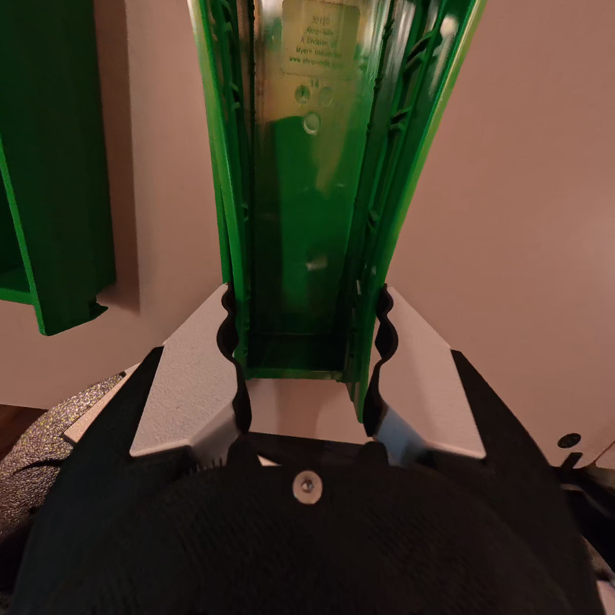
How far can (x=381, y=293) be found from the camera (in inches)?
4.94

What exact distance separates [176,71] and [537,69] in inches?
11.53

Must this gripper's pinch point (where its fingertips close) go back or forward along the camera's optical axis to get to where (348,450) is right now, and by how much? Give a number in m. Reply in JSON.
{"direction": "forward", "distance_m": 0.327}

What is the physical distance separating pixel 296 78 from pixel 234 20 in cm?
4.1

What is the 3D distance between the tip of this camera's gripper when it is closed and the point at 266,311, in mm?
66

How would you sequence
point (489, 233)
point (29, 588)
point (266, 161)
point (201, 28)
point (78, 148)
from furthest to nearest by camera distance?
point (489, 233) → point (78, 148) → point (266, 161) → point (201, 28) → point (29, 588)

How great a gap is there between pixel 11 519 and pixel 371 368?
1.014 feet

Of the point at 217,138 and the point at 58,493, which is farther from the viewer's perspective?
the point at 217,138

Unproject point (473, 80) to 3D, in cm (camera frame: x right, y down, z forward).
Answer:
(13.8, -18.8, 21.4)

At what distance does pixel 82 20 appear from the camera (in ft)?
0.590

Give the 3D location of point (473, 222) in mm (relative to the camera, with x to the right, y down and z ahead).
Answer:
(170, -87, 264)

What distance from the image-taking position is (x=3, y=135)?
0.138 m

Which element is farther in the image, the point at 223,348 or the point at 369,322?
the point at 369,322

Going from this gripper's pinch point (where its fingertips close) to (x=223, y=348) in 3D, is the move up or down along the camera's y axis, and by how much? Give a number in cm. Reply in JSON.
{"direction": "down", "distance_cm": 2.9}

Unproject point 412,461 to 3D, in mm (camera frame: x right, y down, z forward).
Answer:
(27, 39, 65)

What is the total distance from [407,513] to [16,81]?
10.10 inches

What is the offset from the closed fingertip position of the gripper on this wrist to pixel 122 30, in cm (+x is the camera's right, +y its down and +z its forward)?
(-13.9, -19.4, 4.1)

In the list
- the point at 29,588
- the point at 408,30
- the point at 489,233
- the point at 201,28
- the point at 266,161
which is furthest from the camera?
the point at 489,233

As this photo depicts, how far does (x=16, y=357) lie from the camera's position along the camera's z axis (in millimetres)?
315

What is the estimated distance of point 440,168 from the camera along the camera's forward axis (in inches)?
9.49

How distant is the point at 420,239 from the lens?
0.269 meters

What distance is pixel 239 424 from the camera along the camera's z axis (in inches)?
2.91

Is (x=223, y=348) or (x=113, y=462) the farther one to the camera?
(x=223, y=348)

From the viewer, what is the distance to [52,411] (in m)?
0.140

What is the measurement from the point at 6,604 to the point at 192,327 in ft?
0.531

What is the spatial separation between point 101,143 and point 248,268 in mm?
185

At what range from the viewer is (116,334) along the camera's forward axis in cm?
30.6
